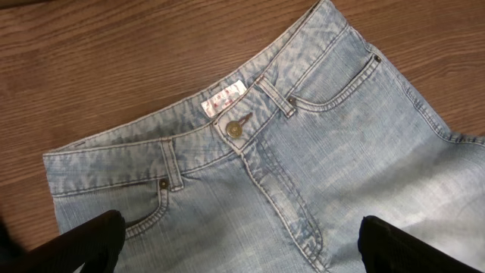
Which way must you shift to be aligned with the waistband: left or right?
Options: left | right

left

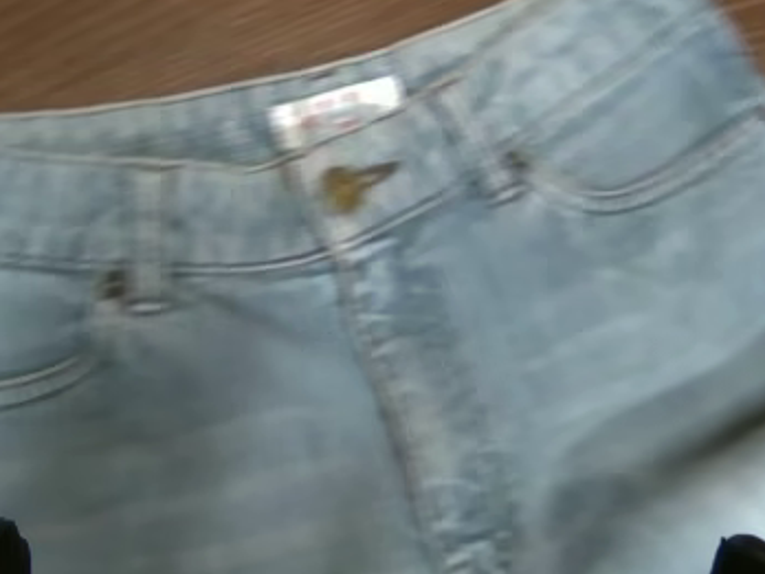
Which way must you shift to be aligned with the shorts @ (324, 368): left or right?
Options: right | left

left

